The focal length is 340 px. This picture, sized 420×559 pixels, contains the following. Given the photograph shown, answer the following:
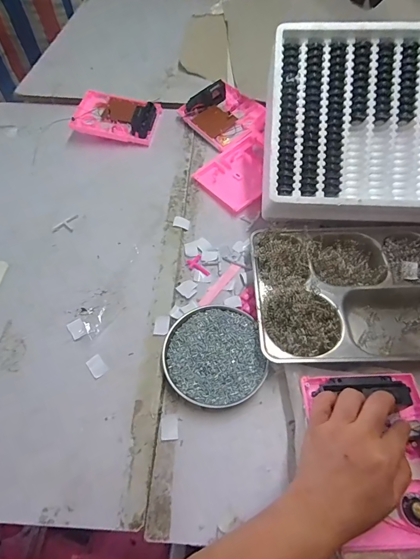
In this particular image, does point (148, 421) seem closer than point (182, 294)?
Yes

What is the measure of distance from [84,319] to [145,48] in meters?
0.81

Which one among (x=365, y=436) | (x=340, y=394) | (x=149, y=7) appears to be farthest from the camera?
(x=149, y=7)

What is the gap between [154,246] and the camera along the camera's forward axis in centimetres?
55.6

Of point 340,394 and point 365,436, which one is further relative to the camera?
point 340,394

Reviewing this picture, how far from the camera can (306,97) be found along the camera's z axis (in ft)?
1.61

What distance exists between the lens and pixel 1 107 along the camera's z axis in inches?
29.97

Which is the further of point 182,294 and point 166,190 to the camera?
point 166,190

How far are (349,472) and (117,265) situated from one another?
0.41 metres

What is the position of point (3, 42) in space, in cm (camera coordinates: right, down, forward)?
(-85.2, -97.7, 140.5)

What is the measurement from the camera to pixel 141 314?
0.49 m

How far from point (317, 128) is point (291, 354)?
32.3 cm

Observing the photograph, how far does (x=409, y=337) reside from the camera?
46.6 centimetres

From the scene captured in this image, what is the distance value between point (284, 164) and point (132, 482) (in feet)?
1.49

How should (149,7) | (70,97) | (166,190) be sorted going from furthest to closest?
1. (149,7)
2. (70,97)
3. (166,190)

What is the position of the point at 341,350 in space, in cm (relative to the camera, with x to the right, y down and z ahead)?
(16.4, 8.8, 42.0)

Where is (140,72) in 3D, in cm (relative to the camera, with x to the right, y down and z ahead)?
(-17.4, -52.0, 85.5)

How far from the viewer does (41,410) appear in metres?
0.42

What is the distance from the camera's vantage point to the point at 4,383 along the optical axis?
17.31 inches

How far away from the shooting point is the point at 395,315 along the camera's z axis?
48.4 cm

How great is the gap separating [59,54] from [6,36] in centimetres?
72.7

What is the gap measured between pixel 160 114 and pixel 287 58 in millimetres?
336

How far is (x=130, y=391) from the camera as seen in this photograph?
43.0 centimetres
